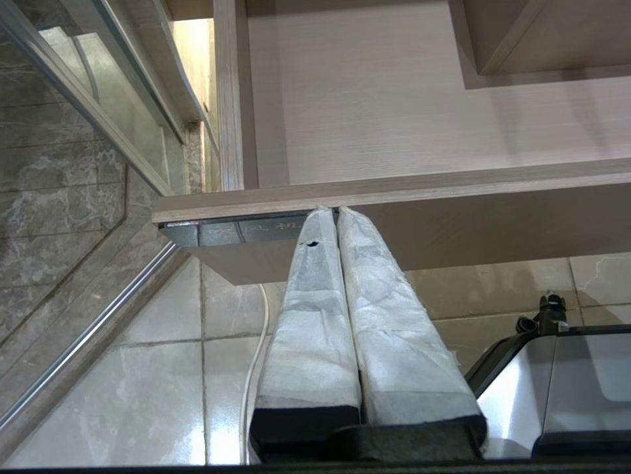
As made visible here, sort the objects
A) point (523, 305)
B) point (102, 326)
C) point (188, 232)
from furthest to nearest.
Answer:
point (523, 305) > point (102, 326) > point (188, 232)

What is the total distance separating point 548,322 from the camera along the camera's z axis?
0.414 meters

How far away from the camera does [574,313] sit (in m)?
0.599

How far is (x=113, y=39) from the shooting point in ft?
1.287

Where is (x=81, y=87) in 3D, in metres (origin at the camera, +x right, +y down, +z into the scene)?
(-0.176, -0.111, 0.306)

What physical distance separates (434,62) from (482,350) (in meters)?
0.382

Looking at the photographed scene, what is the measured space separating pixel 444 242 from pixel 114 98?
12.18 inches

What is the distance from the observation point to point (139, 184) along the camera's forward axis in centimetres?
61.8

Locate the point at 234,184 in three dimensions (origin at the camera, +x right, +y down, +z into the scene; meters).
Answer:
(-0.056, -0.035, 0.280)

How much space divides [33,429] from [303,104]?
52.4cm

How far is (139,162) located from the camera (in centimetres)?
40.4

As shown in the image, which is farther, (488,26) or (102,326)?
(102,326)

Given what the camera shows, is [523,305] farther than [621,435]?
Yes

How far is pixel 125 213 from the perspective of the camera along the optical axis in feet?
1.959

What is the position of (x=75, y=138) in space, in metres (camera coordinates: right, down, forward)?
(-0.368, -0.149, 0.623)

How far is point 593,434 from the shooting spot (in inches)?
15.00

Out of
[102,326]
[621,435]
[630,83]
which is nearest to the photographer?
[621,435]

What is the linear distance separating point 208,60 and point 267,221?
19.16 inches

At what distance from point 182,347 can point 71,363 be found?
138 millimetres

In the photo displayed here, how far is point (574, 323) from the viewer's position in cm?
59.5

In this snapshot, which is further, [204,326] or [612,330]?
[204,326]

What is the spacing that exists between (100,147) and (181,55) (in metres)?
0.223

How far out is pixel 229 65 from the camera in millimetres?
302
